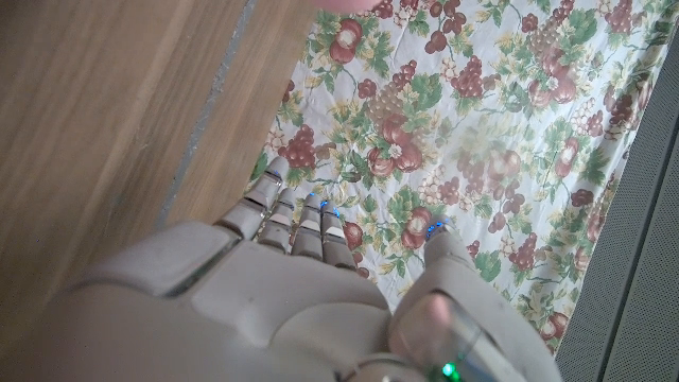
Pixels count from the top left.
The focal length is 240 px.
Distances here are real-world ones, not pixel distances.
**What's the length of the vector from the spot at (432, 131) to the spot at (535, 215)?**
About 328 millimetres

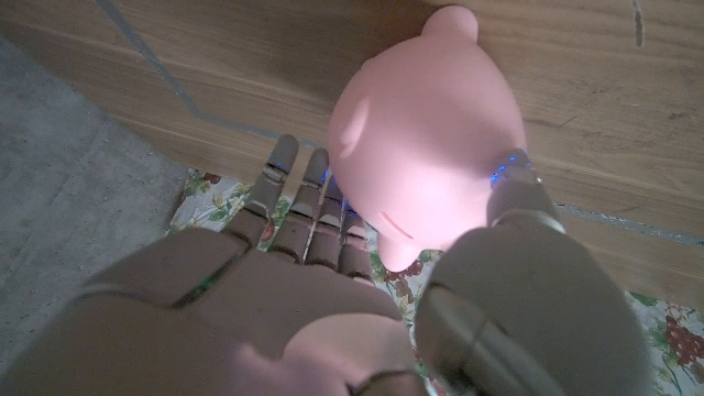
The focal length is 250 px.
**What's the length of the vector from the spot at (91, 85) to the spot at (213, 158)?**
About 176 millimetres

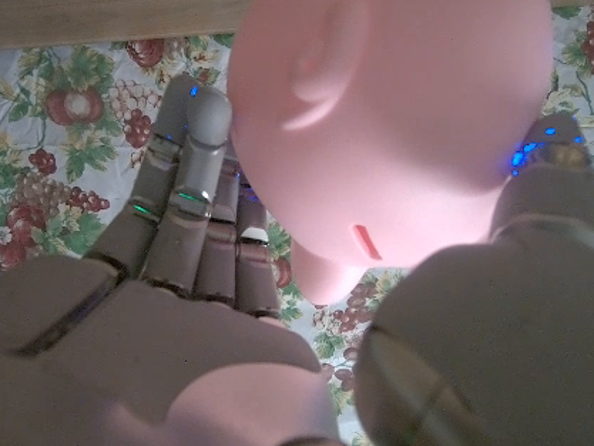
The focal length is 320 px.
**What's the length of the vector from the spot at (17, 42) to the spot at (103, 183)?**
About 217 millimetres

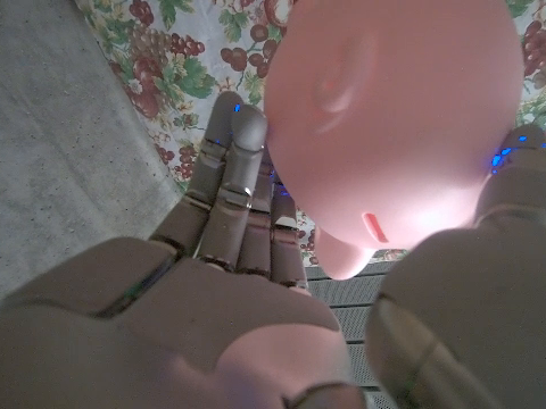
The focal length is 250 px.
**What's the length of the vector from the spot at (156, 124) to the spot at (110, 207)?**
About 211 millimetres

